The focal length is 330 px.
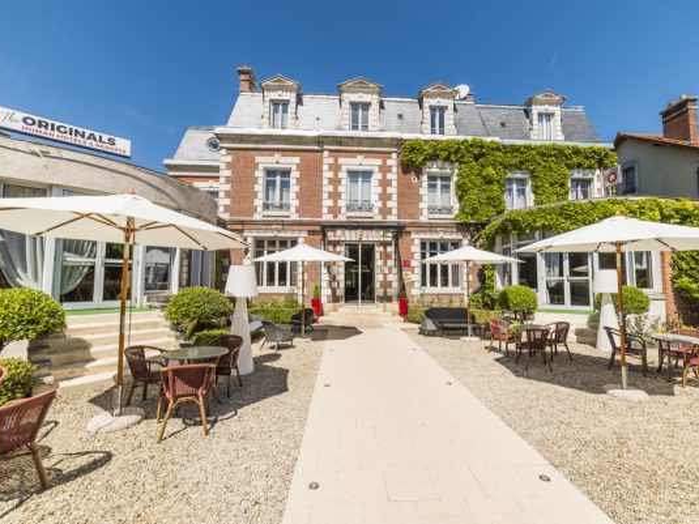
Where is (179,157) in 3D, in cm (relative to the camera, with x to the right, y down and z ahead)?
(-963, -596, 1901)

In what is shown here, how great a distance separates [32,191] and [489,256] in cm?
1148

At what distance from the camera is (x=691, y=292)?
359 inches

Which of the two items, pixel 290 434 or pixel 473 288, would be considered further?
pixel 473 288

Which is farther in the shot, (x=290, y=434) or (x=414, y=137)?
(x=414, y=137)

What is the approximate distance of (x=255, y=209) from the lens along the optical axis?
14.7 m

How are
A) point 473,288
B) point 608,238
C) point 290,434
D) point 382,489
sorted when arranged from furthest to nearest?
point 473,288 → point 608,238 → point 290,434 → point 382,489

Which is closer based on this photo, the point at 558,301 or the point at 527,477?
the point at 527,477

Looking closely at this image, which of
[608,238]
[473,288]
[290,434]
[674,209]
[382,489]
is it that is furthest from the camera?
[473,288]

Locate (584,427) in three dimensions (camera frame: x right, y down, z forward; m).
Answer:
(2.87, 2.02, 3.89)

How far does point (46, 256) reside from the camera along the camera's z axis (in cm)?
767

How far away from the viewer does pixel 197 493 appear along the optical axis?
2846mm

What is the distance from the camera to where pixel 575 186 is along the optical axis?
49.6 ft

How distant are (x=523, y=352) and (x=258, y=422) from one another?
6.64m

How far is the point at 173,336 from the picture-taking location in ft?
25.8

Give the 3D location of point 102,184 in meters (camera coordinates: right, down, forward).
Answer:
(-6.13, -1.93, 8.39)

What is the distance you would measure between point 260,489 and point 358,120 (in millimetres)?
15416

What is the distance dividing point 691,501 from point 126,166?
38.0 ft

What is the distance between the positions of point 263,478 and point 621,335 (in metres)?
5.59

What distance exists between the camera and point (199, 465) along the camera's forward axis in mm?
3255

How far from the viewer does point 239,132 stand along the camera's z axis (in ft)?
47.6

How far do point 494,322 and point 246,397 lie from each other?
18.5ft

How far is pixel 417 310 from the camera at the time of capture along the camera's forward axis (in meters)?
12.4
